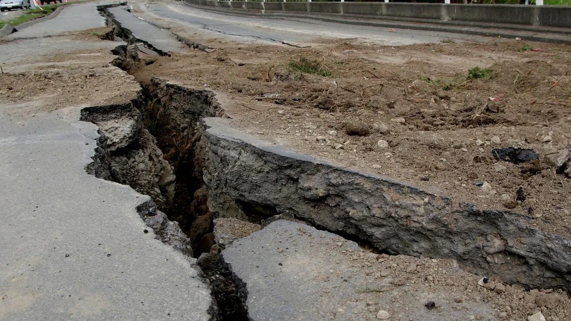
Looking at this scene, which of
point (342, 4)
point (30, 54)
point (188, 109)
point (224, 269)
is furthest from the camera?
point (342, 4)

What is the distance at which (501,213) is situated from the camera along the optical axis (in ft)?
9.97

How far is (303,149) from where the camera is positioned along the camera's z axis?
4164 millimetres

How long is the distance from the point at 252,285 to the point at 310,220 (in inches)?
45.8

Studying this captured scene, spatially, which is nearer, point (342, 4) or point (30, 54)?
point (30, 54)

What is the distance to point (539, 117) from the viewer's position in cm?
476

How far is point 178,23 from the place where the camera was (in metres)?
20.0

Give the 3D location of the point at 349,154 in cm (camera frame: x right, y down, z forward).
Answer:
(49, -5, 405)

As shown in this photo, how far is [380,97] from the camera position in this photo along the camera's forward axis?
5.77 m

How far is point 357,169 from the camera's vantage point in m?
3.68

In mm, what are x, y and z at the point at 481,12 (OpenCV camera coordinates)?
(4373, -3297, 11753)

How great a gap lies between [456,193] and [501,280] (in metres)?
0.59

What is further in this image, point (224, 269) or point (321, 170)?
point (321, 170)

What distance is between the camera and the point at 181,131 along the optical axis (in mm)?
6796

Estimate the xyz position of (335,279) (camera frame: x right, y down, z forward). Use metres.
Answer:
(0.25, 0.61, 2.69)

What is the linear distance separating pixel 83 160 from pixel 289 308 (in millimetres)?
2630

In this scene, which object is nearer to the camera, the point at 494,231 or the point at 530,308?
the point at 530,308

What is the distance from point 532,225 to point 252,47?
28.3ft

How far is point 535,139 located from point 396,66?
3893 millimetres

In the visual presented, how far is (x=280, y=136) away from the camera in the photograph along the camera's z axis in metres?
4.53

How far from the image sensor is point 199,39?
42.9 feet

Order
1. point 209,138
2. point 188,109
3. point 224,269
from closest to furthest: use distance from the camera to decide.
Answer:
1. point 224,269
2. point 209,138
3. point 188,109

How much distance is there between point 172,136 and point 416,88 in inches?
124
